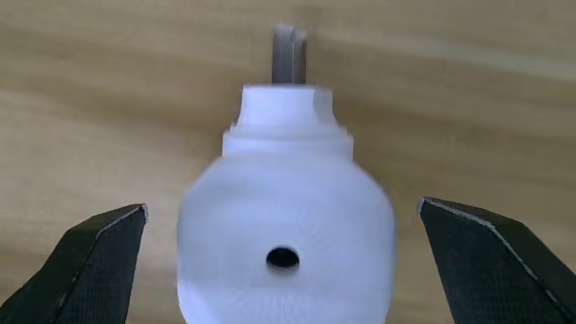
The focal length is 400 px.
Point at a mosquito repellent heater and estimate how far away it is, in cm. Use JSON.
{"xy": [286, 266], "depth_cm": 9.3}
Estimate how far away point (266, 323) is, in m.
0.091
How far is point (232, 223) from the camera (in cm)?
9.1
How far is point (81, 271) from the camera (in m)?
0.067
